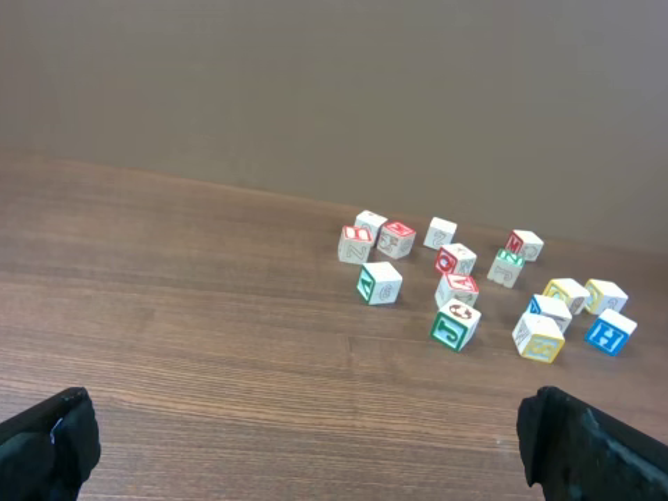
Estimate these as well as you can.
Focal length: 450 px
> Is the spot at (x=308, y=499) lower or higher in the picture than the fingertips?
lower
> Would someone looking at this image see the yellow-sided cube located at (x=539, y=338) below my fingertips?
no
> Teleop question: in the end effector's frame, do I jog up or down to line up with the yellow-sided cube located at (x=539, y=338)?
down
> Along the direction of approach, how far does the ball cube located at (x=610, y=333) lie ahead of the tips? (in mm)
~277mm
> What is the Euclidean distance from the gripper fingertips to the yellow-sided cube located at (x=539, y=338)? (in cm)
~35.4cm
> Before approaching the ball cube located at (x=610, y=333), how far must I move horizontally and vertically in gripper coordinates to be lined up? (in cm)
right: 27.9cm / down: 18.4cm
